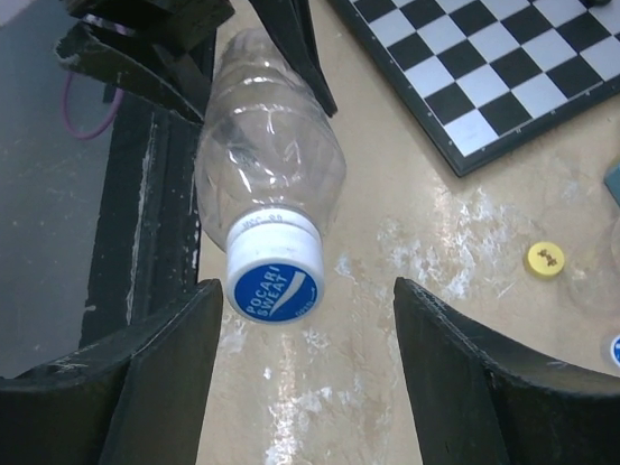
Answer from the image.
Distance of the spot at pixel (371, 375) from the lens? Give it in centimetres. Approximately 36.9cm
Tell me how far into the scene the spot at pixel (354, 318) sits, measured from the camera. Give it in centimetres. Approximately 38.6cm
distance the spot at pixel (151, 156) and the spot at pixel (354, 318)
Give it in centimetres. Approximately 27.3cm
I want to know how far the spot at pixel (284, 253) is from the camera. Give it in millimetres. Approximately 124mm
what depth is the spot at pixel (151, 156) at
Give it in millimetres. Approximately 469mm
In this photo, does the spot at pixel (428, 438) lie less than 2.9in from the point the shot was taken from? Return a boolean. False
